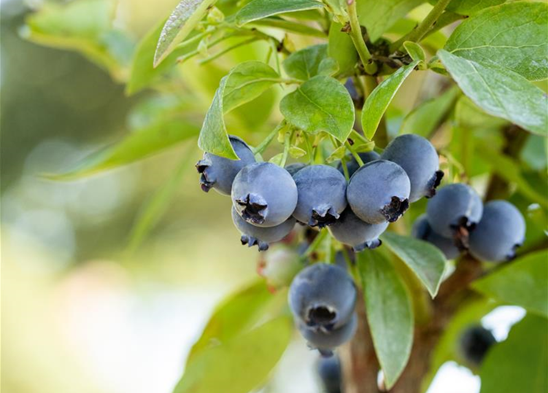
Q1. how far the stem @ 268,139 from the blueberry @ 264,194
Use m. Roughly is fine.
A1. about 0.02 metres

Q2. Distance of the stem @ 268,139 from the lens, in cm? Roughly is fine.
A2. about 23 centimetres

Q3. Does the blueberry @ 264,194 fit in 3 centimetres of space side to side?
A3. yes

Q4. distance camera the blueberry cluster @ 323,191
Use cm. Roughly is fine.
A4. about 22 centimetres

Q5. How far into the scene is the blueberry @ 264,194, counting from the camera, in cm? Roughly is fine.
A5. about 21 centimetres

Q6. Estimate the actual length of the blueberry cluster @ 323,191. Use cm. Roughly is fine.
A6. about 5 centimetres

